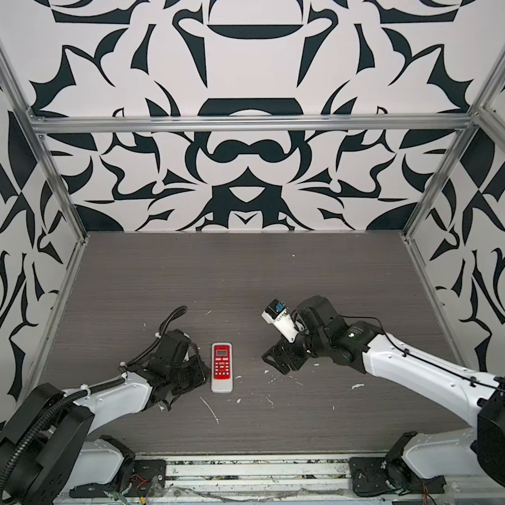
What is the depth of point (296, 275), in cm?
112.9
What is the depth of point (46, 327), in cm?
104.9
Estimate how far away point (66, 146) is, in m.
1.010
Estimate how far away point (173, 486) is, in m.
0.747
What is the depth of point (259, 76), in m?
0.872
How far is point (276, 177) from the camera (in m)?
1.111
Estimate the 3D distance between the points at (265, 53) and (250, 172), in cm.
33.9
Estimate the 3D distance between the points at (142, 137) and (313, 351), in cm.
74.4
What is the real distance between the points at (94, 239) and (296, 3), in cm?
91.5
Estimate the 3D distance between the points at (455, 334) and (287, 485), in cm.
67.5
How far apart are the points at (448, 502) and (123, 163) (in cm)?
117.1
